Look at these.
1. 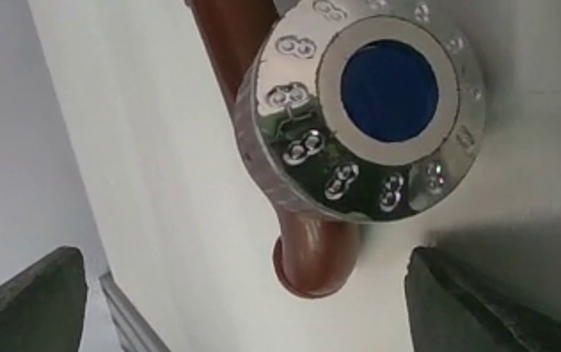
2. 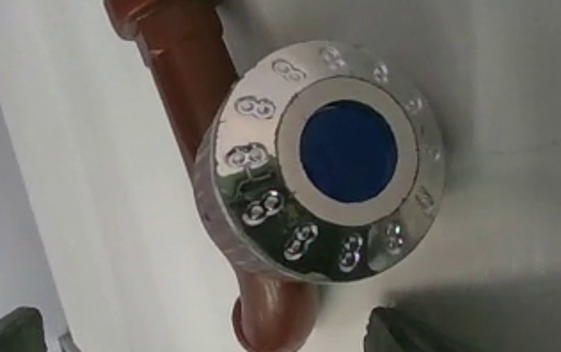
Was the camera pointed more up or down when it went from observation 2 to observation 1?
down
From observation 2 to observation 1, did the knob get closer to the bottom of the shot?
no
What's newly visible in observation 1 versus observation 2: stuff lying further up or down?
down
